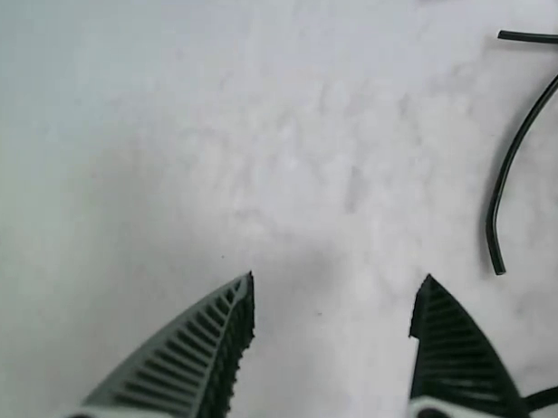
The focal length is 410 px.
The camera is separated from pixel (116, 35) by 19.7 centimeters.
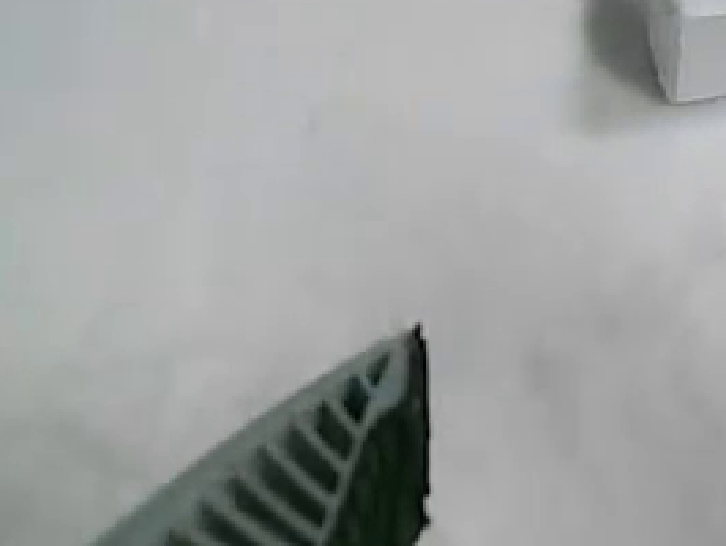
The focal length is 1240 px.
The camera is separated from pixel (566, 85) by 25.9 centimeters.
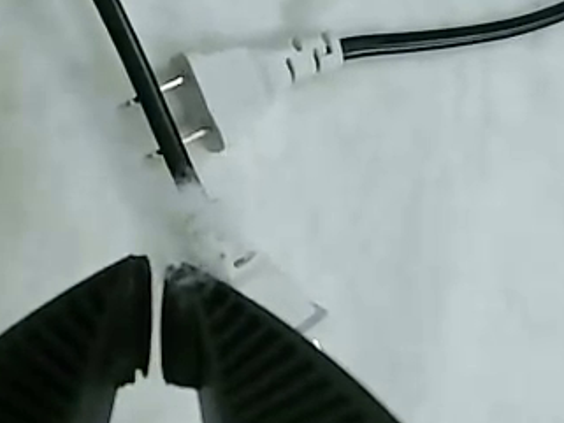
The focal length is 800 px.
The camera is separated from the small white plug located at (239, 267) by 18.1 centimeters.
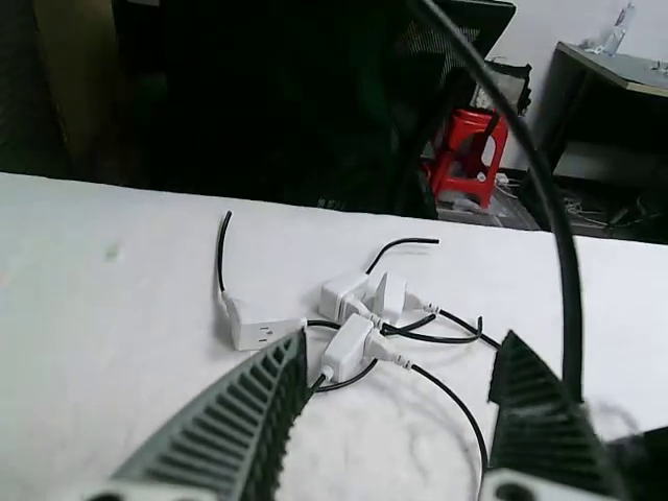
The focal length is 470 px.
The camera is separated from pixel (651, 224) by 166.0 centimeters.
